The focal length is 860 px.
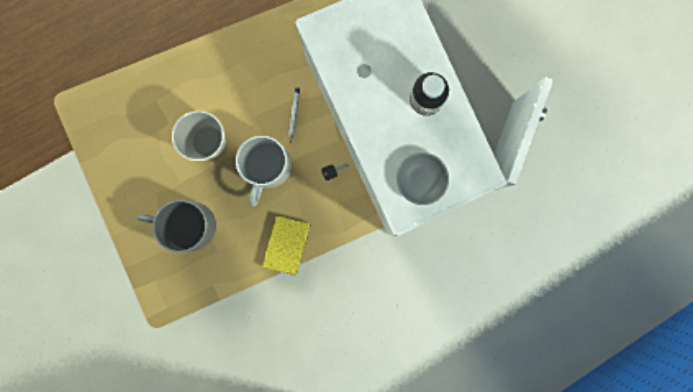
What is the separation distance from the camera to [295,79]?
159.3cm

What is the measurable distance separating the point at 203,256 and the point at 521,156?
0.610 m

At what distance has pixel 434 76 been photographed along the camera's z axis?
3.870 ft

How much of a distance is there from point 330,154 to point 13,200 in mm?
543

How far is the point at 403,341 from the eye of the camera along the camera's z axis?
1.576 metres

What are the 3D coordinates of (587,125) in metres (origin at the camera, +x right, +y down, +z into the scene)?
(0.455, -0.133, 1.586)

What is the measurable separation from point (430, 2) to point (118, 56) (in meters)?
1.149

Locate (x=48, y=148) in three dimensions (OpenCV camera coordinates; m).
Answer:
(-0.786, -0.132, 2.444)

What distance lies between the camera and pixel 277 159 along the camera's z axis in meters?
1.585

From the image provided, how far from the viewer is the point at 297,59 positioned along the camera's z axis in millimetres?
1595

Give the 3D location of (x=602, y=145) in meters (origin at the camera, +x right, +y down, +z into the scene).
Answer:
(0.483, -0.095, 1.584)

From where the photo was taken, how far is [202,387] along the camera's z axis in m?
1.578

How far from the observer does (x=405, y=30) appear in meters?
1.309

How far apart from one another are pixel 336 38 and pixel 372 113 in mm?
127

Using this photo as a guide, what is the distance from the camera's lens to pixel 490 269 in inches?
62.16

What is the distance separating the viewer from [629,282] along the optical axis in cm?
157.5
